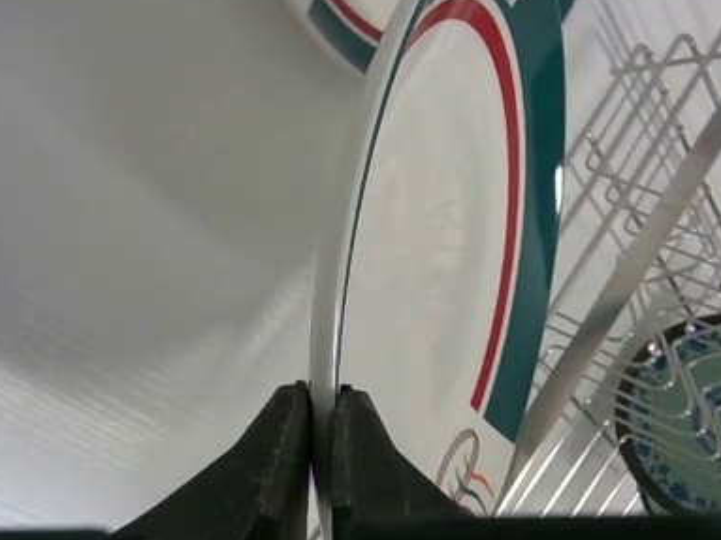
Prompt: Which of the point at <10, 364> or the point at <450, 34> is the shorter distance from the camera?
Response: point at <450, 34>

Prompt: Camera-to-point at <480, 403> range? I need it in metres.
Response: 0.275

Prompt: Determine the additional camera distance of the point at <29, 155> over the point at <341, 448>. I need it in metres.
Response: 0.153

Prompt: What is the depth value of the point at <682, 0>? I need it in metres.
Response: 0.461

